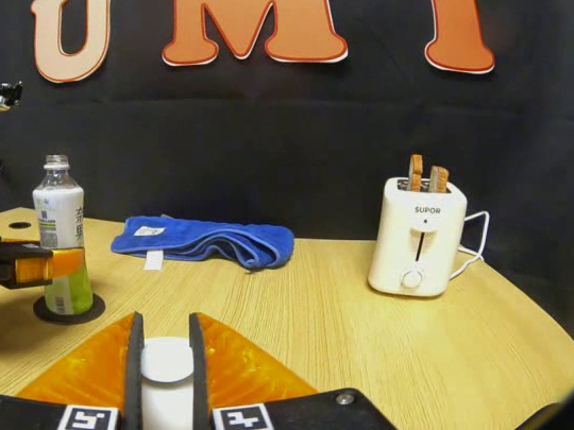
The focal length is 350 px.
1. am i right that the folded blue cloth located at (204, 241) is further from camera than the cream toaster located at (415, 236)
yes
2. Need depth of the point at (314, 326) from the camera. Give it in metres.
0.375 metres
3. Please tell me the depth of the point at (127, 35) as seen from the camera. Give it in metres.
0.546 metres
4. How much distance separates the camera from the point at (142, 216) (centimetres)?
68.2 centimetres
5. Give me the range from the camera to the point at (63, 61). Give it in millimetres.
575 millimetres
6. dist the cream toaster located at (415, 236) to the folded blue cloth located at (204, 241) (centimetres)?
33.3 centimetres
